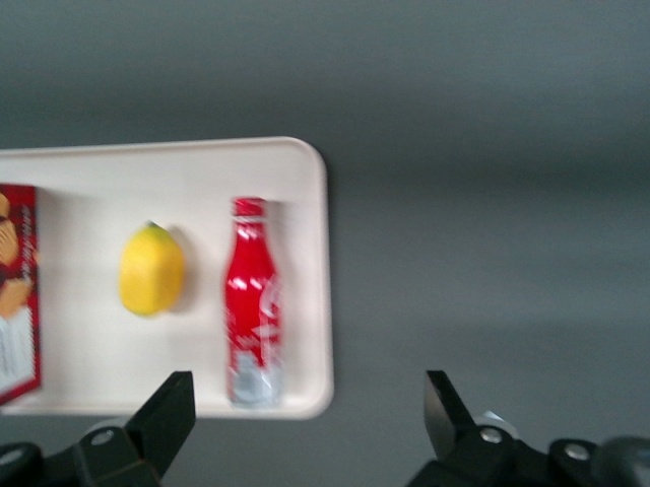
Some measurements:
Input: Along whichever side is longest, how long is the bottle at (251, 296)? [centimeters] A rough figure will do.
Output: 19
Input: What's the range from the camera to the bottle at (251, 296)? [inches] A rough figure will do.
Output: 13
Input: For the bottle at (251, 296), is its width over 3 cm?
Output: yes
